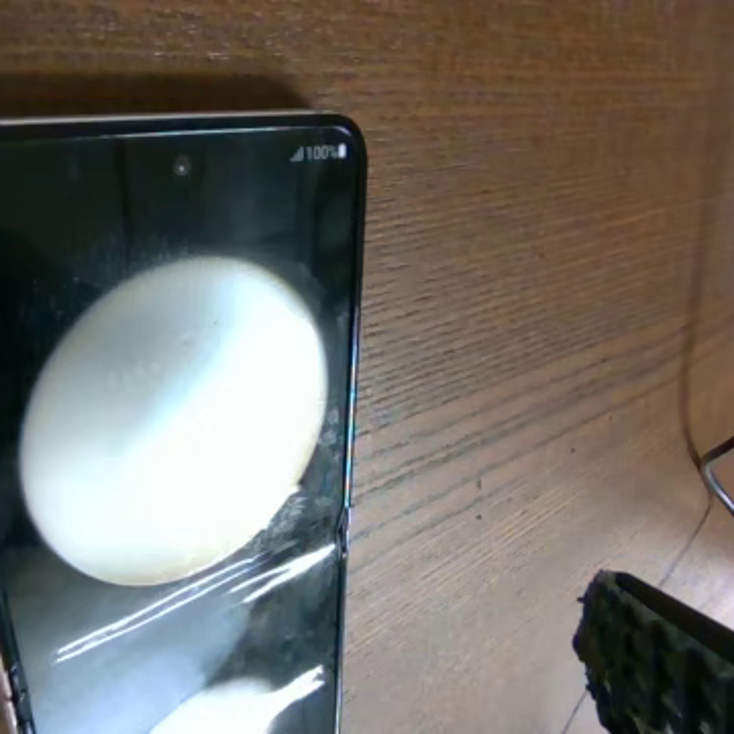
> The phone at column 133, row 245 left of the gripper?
Yes
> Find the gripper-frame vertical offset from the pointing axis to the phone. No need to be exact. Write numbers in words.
Five centimetres up
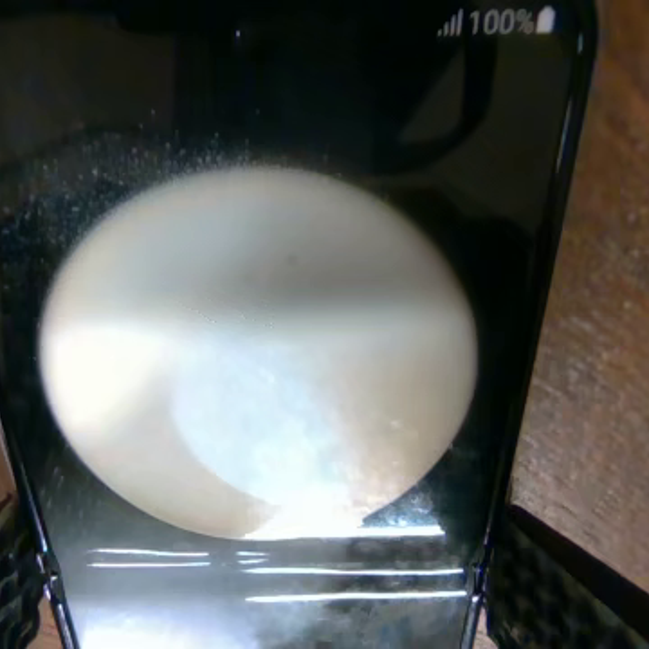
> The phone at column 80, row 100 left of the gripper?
Yes
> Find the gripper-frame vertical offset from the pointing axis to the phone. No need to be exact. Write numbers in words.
Seven centimetres up
